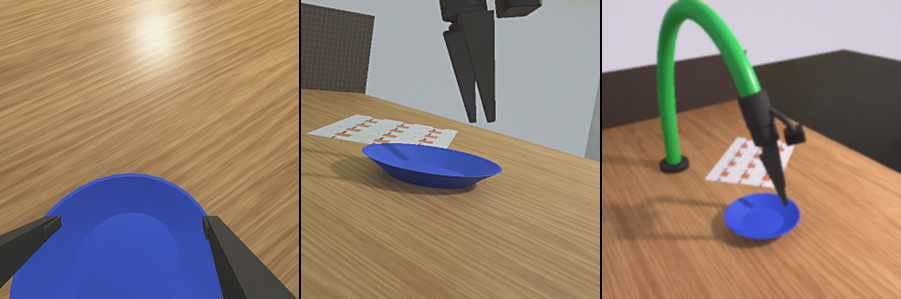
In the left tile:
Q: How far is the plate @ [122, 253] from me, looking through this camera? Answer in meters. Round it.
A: 0.19 m
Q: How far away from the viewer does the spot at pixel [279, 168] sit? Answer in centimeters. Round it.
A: 21 cm
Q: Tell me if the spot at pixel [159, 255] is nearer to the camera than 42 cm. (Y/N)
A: Y
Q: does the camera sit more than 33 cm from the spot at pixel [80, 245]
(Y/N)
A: N
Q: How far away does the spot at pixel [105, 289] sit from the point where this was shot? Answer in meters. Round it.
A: 0.19 m
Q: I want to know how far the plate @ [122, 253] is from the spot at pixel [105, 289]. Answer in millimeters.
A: 32 mm
